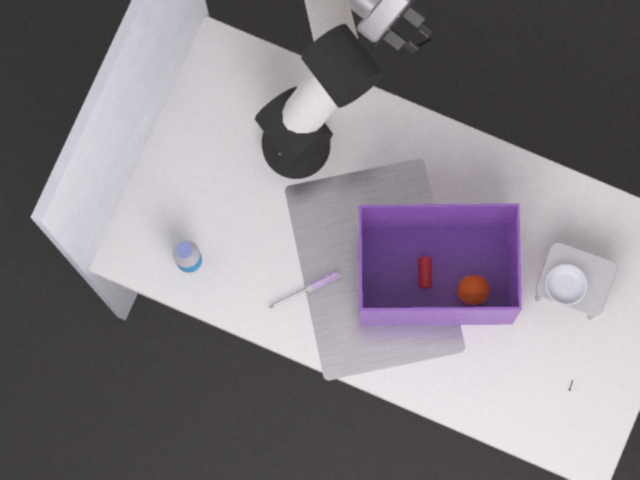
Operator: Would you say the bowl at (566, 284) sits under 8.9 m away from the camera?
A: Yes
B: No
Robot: A: Yes
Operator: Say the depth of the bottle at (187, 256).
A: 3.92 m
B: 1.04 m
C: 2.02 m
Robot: A: 3.92 m
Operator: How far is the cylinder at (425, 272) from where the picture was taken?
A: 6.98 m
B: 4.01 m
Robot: B: 4.01 m
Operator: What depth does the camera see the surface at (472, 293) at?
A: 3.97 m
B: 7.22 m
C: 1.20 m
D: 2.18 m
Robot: A: 3.97 m
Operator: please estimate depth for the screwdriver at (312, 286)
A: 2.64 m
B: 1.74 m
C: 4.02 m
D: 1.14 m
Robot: C: 4.02 m
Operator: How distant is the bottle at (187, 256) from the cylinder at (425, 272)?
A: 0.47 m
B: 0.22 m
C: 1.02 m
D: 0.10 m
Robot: A: 0.47 m
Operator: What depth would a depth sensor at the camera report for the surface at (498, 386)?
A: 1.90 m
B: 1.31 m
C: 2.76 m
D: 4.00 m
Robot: D: 4.00 m
